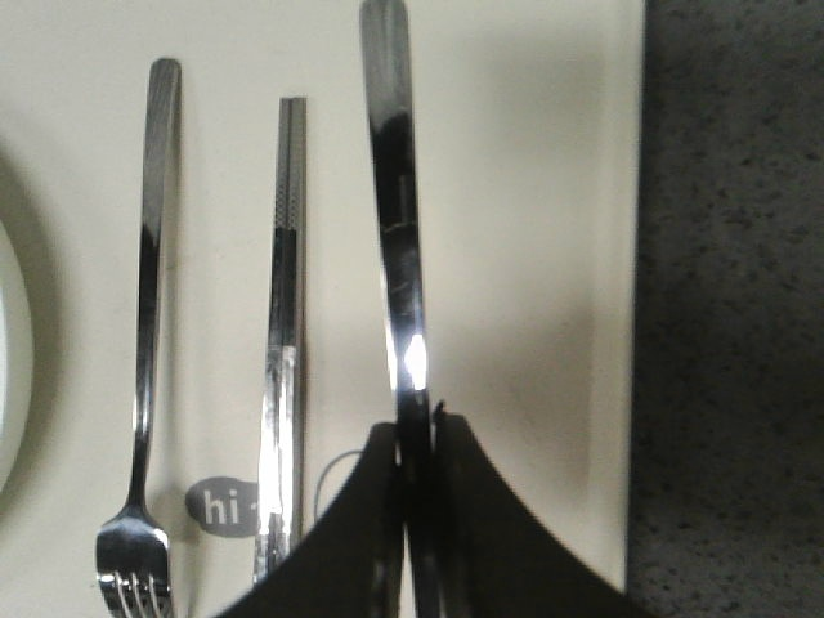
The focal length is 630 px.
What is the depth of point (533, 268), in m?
0.180
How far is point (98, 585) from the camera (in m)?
0.207
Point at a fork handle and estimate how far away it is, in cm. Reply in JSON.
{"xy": [164, 77], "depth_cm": 20.3}
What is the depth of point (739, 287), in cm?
17.1
